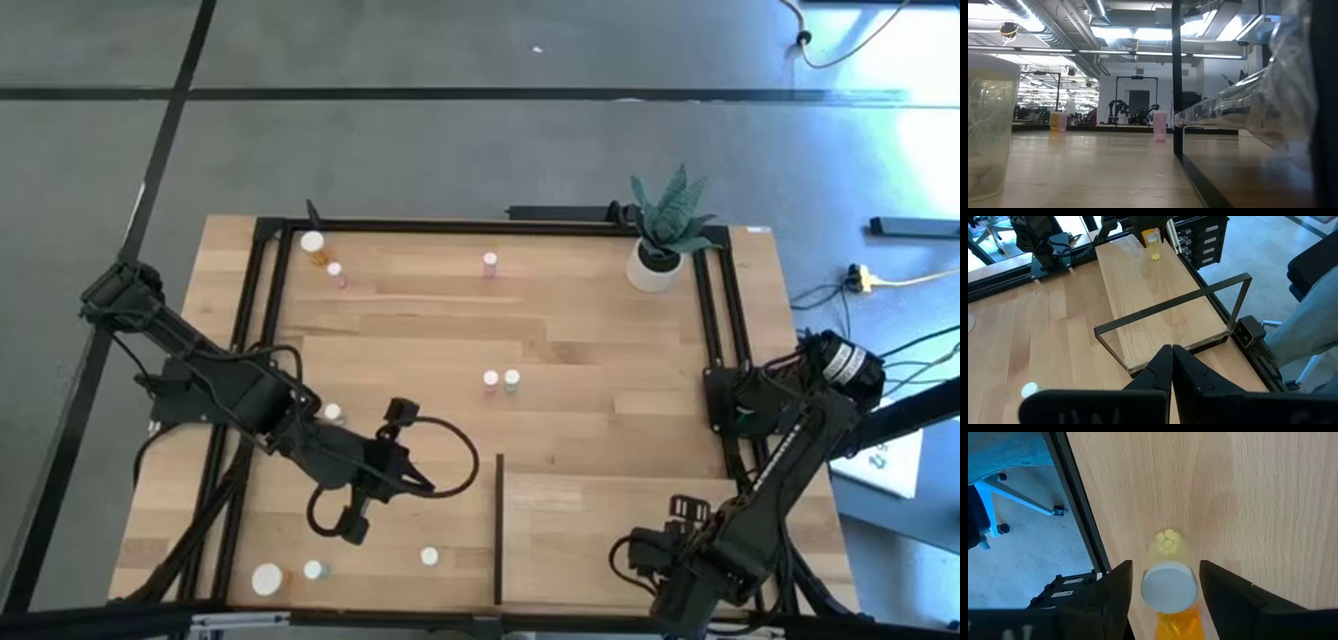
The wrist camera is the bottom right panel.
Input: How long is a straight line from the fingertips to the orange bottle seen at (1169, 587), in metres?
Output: 0.027
